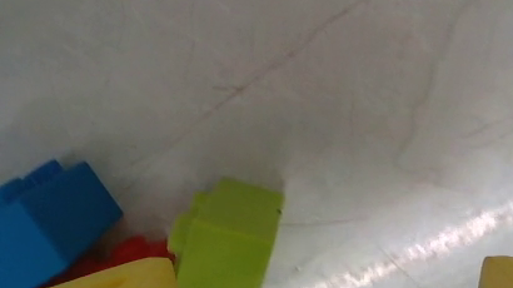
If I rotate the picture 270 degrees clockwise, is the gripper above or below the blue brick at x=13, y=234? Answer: above
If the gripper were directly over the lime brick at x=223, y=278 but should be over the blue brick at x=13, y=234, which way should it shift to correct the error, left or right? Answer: left
